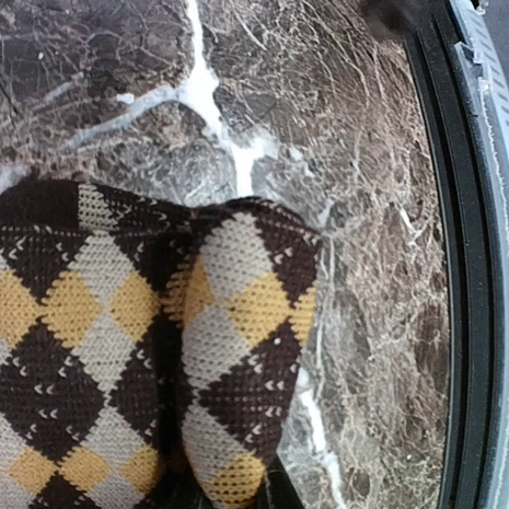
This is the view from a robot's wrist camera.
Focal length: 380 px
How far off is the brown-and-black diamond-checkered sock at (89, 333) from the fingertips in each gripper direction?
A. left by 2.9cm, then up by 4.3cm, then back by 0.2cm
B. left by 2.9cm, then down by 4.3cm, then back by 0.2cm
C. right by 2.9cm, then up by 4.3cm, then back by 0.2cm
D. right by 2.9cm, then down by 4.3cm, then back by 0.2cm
A.
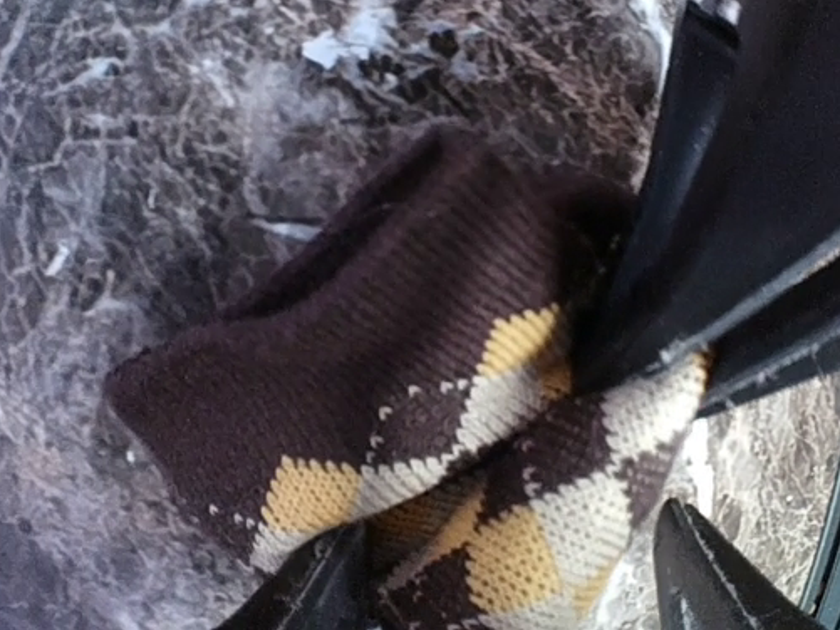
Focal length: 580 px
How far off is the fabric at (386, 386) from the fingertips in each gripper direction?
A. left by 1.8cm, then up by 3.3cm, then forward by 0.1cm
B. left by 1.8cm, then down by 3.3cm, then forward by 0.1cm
A.
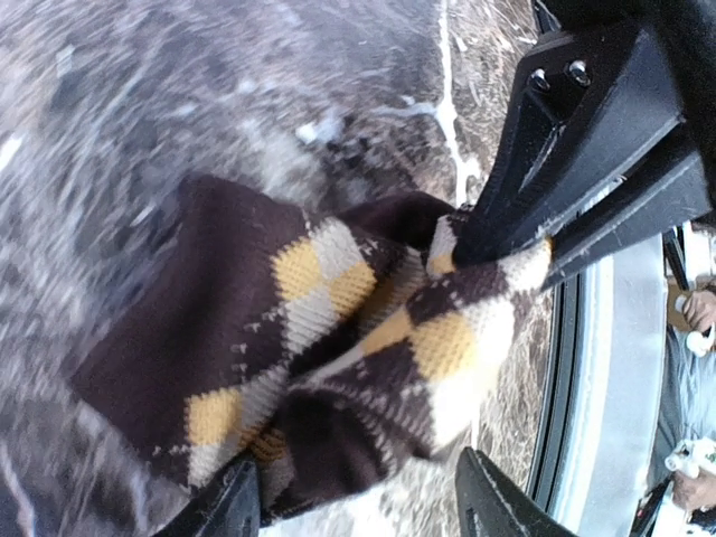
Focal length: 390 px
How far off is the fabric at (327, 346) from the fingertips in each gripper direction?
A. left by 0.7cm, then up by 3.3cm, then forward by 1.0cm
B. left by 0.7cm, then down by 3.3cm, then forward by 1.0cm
A.
